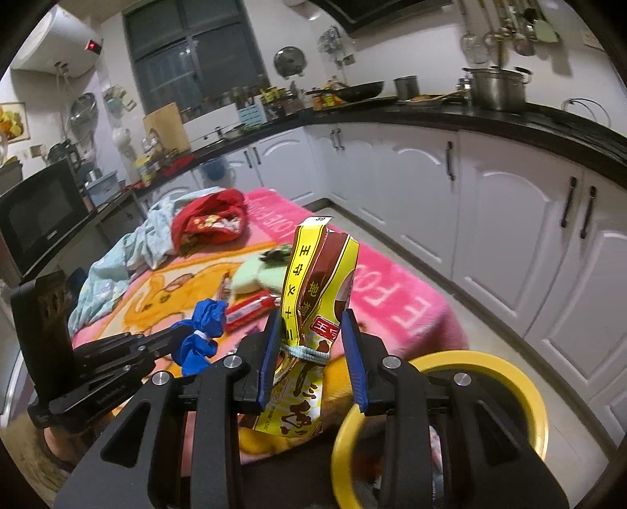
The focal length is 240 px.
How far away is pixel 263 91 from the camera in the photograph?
1699mm

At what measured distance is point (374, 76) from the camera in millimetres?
1310

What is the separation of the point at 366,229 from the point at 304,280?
1.419 meters

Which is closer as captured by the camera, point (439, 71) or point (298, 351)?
point (298, 351)

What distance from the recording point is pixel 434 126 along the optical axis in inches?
23.30

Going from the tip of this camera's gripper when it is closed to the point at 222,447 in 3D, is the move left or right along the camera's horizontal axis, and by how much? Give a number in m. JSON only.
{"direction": "left", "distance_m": 0.022}

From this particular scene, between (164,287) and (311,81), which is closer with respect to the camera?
(164,287)

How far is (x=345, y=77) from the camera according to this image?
1498mm

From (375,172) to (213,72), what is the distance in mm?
1809

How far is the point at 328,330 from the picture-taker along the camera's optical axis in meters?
0.117

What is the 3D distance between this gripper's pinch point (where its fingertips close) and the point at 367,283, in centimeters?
23.6

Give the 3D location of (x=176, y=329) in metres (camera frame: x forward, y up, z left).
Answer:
(0.176, -0.062, 0.115)

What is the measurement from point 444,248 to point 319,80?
6.291 ft

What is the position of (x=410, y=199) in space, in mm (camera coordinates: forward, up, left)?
(904, 236, -400)

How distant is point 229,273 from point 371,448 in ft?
1.222

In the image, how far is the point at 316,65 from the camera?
5.617 ft

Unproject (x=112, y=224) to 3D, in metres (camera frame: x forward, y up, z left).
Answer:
(1.238, 0.226, 1.387)

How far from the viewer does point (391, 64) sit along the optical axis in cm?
111.0

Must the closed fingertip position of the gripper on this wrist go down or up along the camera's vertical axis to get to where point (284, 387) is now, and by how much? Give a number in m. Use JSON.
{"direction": "down", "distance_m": 0.027}

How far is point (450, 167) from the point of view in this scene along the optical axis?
0.620 meters

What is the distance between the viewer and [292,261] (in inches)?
5.14

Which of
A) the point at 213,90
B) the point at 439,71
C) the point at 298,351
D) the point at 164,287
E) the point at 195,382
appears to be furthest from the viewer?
the point at 213,90

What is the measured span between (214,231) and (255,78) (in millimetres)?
1940

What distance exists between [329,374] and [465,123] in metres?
0.666

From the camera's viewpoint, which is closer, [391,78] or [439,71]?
[439,71]

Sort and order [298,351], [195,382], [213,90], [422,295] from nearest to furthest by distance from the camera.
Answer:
[195,382]
[298,351]
[422,295]
[213,90]

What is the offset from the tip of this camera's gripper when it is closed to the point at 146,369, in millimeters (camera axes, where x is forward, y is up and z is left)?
(2, -47, 123)
